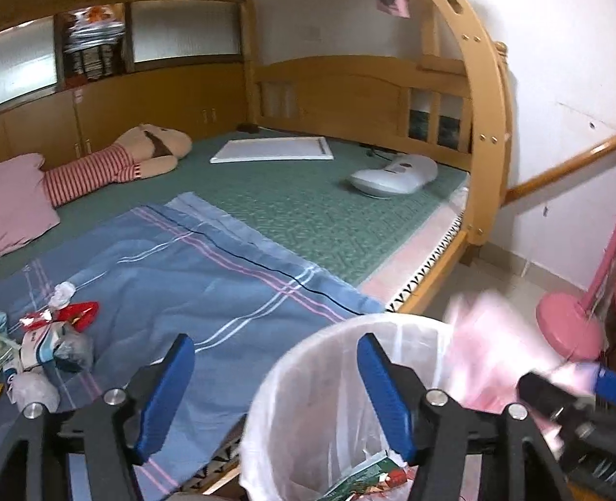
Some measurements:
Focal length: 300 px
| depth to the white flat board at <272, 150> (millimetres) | 1267 |
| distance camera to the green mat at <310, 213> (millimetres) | 730 |
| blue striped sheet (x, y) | <189, 281> |
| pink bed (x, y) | no pink bed in this image |
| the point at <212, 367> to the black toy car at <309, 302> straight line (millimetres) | black toy car not visible |
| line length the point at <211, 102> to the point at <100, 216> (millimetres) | 1130 |
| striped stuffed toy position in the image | <121, 164> |
